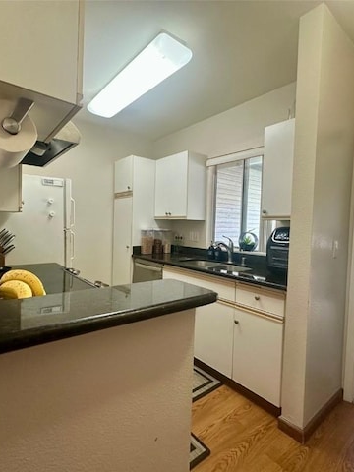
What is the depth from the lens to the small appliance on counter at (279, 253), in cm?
206.1
